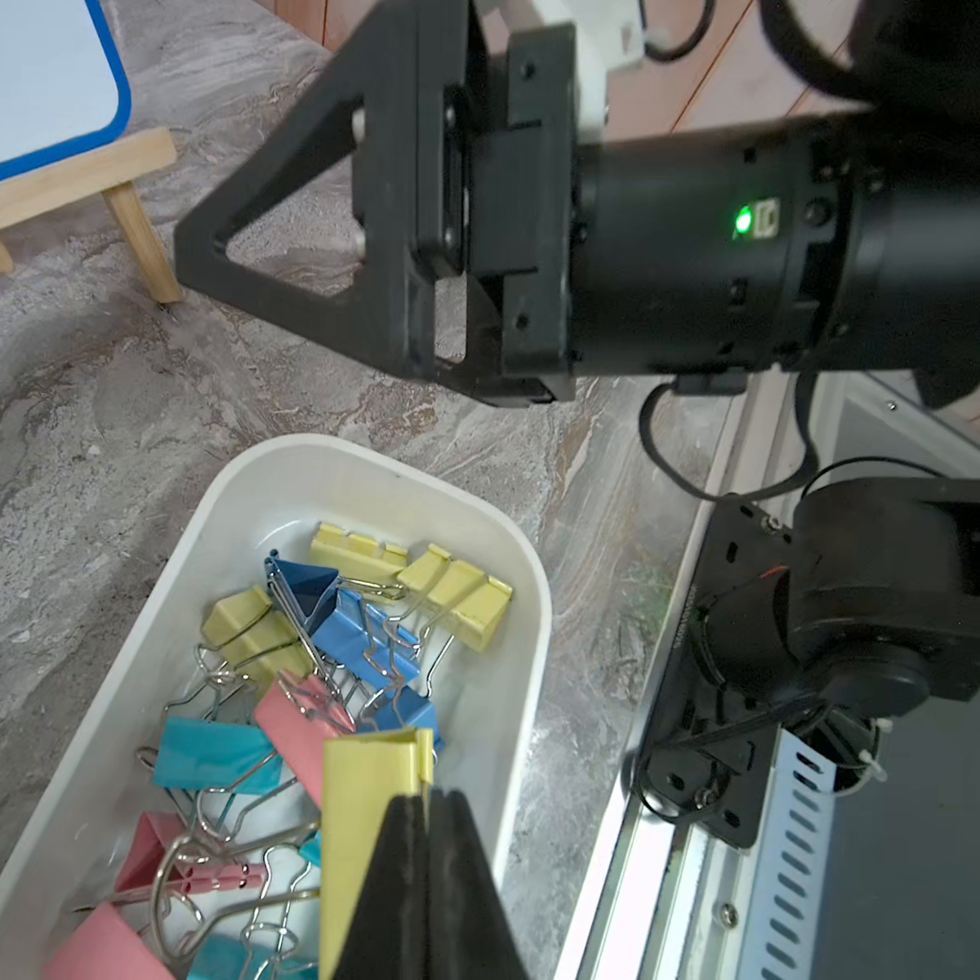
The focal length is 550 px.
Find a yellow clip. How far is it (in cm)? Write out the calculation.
Position in the image: (367, 559)
Edge pixels: (311, 540), (401, 570)
Size in the image = sqrt((401 - 311)^2 + (570 - 540)^2) = 95 px
Real size ≈ 4.8 cm
Distance from the camera = focal length * real size / size in the image = 550 * 4.8 / 95 = 27.8 cm
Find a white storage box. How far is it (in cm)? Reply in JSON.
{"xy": [301, 481], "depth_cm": 27.8}
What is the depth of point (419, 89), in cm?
10.4
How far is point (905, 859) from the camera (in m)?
0.321
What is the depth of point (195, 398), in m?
0.322
